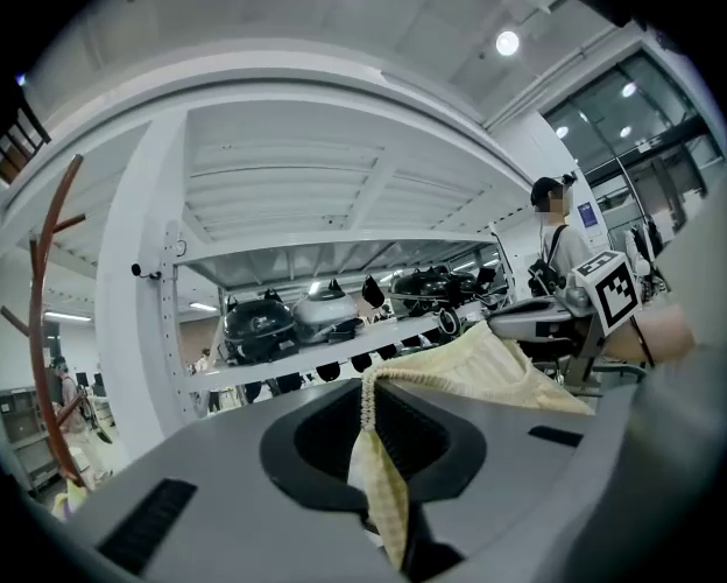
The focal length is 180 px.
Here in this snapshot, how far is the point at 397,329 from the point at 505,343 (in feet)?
1.71

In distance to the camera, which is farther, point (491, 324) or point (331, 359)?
point (331, 359)

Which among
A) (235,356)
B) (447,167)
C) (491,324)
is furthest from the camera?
(447,167)

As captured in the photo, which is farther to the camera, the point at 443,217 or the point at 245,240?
the point at 443,217

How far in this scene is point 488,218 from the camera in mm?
3341

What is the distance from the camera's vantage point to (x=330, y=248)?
29.68 inches

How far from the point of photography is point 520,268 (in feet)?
10.27

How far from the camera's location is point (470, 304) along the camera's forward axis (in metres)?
0.89

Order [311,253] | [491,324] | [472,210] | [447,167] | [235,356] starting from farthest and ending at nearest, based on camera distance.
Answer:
[472,210] → [447,167] → [311,253] → [235,356] → [491,324]

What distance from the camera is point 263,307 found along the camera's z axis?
2.081ft

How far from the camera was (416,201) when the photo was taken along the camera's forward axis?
7.692 feet

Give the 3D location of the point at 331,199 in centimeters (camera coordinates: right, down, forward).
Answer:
(-38.6, -109.8, 195.8)

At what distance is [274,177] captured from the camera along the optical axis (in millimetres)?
1391

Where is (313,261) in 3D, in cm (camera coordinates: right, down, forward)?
(-26.6, -16.0, 92.2)

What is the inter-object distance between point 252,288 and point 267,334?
0.64 meters

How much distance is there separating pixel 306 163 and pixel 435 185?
65.12 inches

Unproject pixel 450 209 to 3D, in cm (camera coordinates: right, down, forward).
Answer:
(151.9, -144.6, 274.1)

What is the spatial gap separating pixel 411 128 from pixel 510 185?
1.81 metres

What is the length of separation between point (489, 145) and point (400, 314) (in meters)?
2.13

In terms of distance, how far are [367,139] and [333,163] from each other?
53.8 cm

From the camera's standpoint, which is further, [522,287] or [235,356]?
[522,287]

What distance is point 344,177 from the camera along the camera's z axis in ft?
5.42

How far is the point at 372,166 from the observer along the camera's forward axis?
5.134 ft
